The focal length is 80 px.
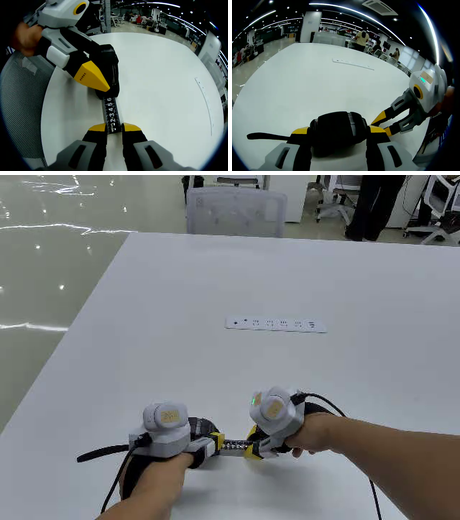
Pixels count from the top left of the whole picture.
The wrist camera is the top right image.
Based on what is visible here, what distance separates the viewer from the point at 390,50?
4.960 m

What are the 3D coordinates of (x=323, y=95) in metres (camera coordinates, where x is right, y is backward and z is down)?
(-0.054, -0.211, 0.014)

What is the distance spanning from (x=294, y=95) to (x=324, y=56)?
1.167 ft

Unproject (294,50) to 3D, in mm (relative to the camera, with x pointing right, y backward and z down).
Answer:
(-365, -437, -304)

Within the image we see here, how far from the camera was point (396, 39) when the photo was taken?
3.961 metres

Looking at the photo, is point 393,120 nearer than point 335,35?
Yes

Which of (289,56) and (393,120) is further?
(289,56)

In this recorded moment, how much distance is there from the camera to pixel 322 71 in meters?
0.303

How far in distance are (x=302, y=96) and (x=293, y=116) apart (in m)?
0.065

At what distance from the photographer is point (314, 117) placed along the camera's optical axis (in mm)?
155

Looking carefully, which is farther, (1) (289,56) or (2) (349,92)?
(1) (289,56)

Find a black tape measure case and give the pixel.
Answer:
(337, 131)

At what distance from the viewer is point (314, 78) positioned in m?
0.254

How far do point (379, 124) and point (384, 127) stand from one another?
3.3cm

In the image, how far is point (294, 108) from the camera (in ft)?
0.508

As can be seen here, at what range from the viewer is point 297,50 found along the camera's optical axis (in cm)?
44.6

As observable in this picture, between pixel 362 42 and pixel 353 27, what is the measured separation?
14.096 feet

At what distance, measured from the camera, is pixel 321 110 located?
0.175 metres
